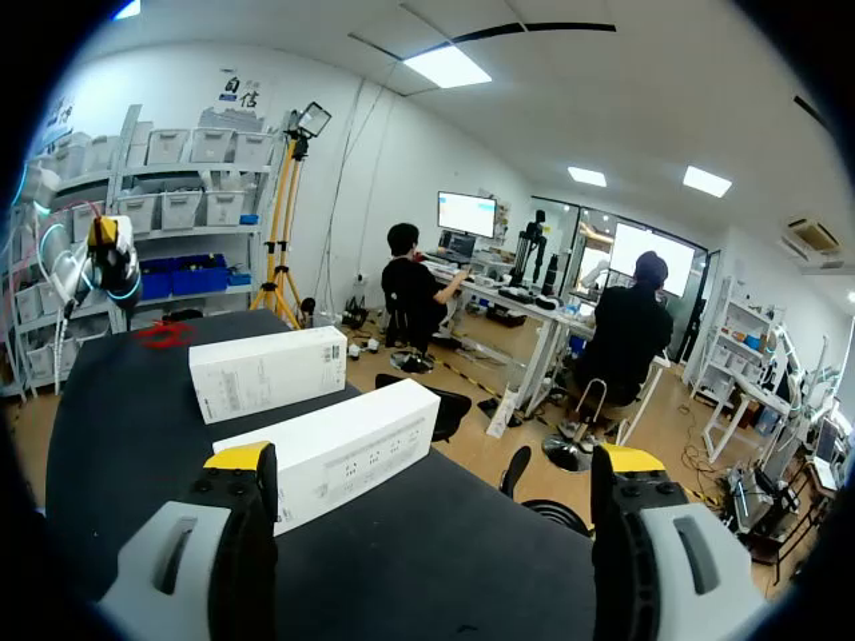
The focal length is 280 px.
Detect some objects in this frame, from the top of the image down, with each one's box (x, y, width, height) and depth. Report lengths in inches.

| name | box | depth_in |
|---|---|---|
| white storage bin | [235, 132, 39, 35] | 50.4 |
| computer monitor | [438, 191, 59, 47] | 93.9 |
| white storage bin | [207, 191, 37, 35] | 48.5 |
| white box | [188, 327, 158, 96] | 13.4 |
| black chair | [375, 374, 98, 68] | 32.9 |
| white box | [214, 379, 226, 157] | 9.4 |
| black chair | [500, 446, 90, 91] | 28.5 |

